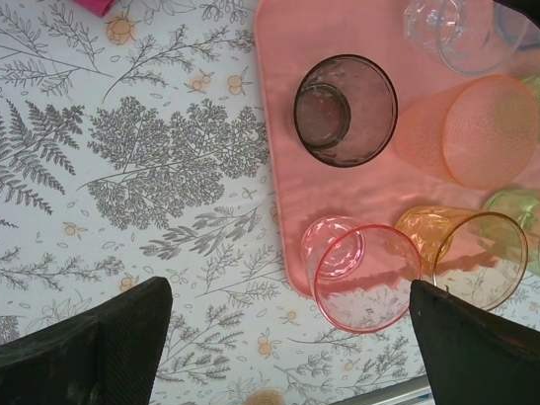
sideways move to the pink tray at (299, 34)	0.3 inches right.
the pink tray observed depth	12.3 inches.
